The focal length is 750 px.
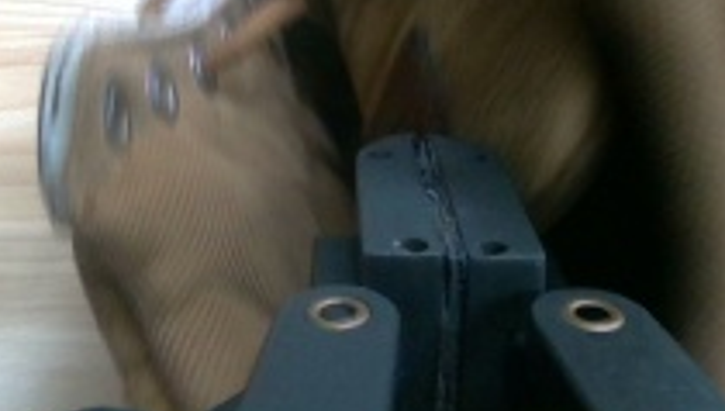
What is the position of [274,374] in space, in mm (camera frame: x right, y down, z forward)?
(-8, 15, 67)

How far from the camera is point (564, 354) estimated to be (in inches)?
2.75

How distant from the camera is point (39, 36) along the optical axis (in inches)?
8.79

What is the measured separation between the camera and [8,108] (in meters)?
0.204

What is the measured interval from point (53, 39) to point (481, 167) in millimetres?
168

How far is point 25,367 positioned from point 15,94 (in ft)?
0.269

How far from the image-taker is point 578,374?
67 mm

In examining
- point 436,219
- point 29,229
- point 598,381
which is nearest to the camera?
point 598,381

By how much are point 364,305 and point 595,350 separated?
23 mm

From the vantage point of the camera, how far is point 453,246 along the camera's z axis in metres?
0.088

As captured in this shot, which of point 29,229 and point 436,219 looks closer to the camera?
point 436,219

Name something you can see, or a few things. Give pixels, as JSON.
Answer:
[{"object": "boot", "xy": [505, 18]}]

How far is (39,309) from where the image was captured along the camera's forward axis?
174mm

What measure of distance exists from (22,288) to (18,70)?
71 mm

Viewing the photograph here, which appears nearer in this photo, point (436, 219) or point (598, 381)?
point (598, 381)

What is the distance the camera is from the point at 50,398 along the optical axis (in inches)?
6.42

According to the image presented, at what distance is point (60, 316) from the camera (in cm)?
17.5

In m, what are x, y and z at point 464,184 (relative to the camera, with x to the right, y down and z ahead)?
(0.014, -0.003, 0.101)
